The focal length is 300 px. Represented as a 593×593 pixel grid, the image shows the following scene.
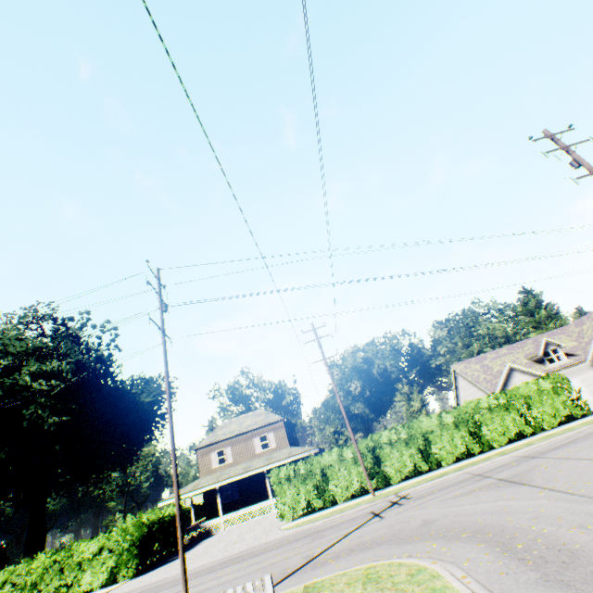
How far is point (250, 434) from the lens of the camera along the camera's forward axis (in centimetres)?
3362

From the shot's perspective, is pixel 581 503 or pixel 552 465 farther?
pixel 552 465

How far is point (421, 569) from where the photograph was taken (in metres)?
6.89

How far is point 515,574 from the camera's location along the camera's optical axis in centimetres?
570

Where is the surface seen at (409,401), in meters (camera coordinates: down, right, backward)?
(15.17, 16.24, -42.78)

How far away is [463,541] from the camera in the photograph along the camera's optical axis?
7.78 meters

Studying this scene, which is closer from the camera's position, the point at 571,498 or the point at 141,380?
the point at 571,498

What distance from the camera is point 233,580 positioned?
11.4 meters

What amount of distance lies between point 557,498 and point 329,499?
1432 centimetres

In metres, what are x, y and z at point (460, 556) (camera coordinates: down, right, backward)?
(6.18, 3.91, -7.05)

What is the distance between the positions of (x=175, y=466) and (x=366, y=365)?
221 ft

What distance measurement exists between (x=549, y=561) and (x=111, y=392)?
5587 centimetres

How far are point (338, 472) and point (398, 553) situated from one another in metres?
12.7

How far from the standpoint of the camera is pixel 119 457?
49281 mm

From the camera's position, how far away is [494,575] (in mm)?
5871

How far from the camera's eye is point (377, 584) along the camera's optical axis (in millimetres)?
6910

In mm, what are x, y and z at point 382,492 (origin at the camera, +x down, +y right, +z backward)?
(12052, 5271, -18234)

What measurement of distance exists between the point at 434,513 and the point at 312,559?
15.5ft

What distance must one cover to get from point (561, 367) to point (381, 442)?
23.4 meters

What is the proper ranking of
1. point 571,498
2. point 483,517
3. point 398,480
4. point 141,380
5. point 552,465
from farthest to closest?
point 141,380 > point 398,480 > point 552,465 > point 483,517 > point 571,498

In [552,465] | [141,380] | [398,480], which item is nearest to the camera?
[552,465]

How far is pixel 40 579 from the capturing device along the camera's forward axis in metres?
19.4

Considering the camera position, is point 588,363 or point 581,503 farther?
point 588,363
